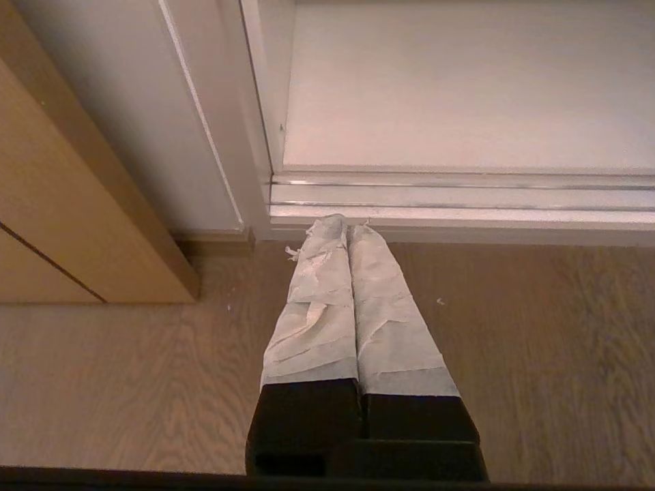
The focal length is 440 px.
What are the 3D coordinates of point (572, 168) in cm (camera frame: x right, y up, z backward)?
(42.4, 13.3, -79.0)

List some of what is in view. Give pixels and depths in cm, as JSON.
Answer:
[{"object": "wooden floor", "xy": [68, 381], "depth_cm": 69.6}]

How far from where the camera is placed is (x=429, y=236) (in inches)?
31.34

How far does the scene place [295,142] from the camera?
2.656 ft

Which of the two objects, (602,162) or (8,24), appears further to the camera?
(602,162)

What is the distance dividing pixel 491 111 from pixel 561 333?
0.414 metres

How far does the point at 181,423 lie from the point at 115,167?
1.388 feet

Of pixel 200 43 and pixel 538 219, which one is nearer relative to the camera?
pixel 200 43

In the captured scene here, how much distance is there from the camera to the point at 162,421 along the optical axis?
670mm

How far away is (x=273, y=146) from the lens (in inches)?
29.53

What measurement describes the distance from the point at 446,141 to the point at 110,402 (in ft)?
2.371

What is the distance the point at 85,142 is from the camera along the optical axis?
1.262 ft

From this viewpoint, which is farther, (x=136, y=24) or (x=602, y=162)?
(x=602, y=162)

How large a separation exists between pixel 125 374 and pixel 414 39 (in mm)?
842

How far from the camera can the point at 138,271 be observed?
0.604 meters

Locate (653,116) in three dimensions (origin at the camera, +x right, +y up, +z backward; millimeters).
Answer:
(595, 235, -842)

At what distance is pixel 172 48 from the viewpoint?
41.7cm

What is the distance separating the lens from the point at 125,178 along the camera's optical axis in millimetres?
465
